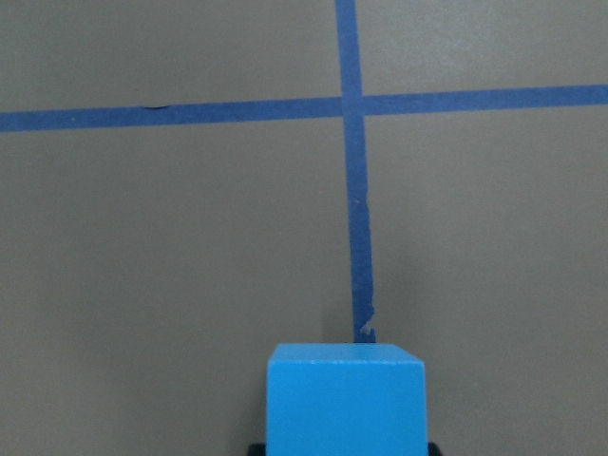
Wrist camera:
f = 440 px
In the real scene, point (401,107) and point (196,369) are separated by 155 millimetres, point to point.
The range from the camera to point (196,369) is 200 millimetres.
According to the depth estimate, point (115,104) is 214 millimetres from the camera.
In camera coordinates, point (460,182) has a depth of 205 millimetres.
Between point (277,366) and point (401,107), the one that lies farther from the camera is point (401,107).
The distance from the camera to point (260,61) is 214 millimetres.
